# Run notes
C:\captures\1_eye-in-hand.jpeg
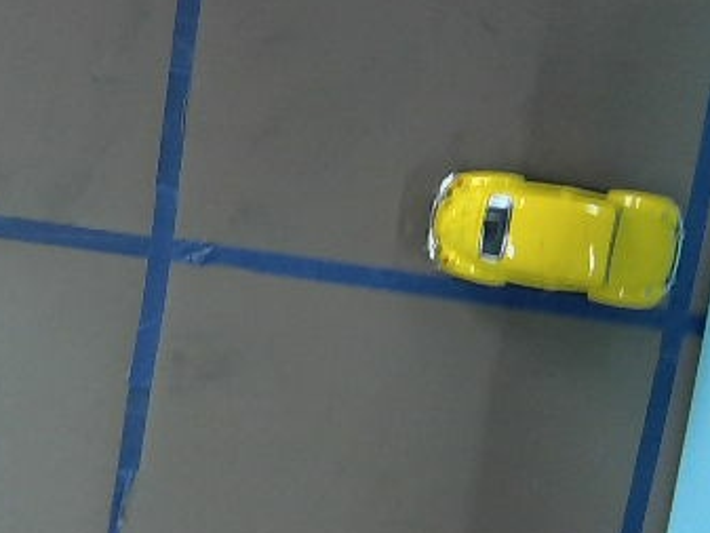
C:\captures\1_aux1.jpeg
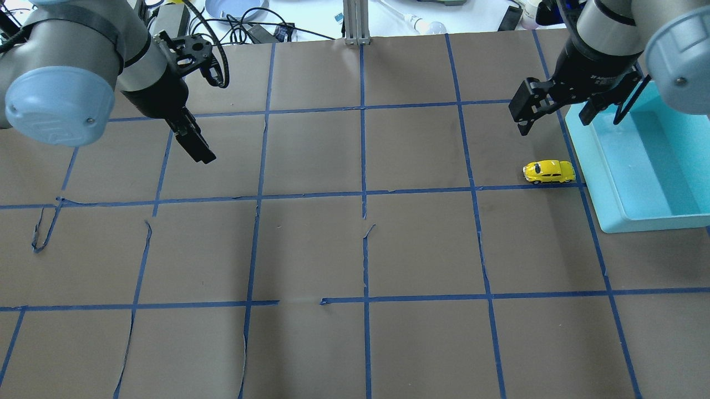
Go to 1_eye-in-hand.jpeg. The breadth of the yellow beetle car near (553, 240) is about 4.4 cm.
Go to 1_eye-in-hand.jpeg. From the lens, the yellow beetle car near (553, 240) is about 40.8 cm away.
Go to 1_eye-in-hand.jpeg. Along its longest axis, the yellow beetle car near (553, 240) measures 10.8 cm.
